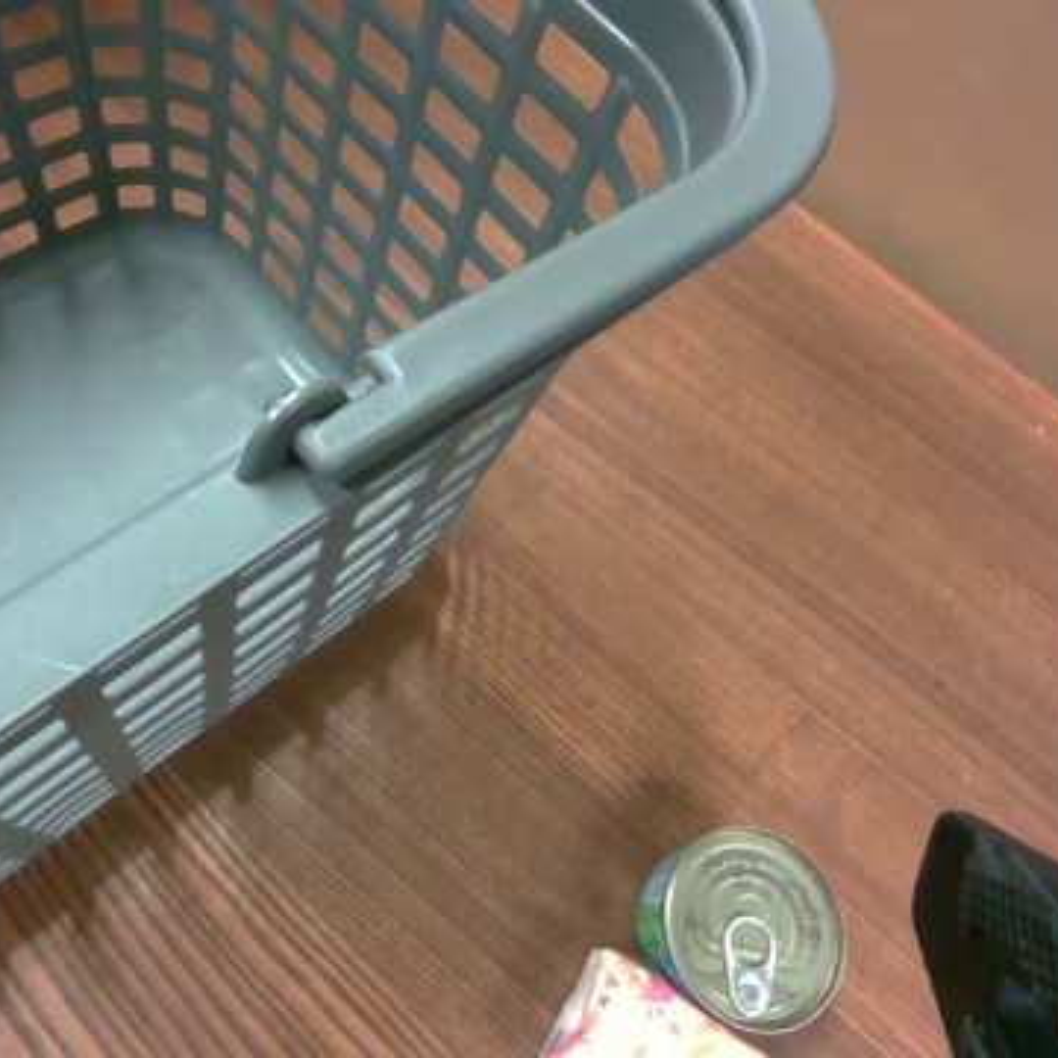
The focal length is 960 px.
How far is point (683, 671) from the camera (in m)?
0.45
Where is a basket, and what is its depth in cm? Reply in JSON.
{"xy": [51, 310], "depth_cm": 43.5}
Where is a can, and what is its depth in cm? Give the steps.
Pixel: (739, 909)
Edges: (664, 861), (832, 990)
Size in pixels = √((832 − 664)² + (990 − 861)²) = 212 px
True size ≈ 7.8 cm
Depth = focal length × true size ÷ size in pixels = 960 × 7.8 ÷ 212 = 35.3 cm
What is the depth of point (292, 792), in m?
0.39
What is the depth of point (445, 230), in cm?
33.5
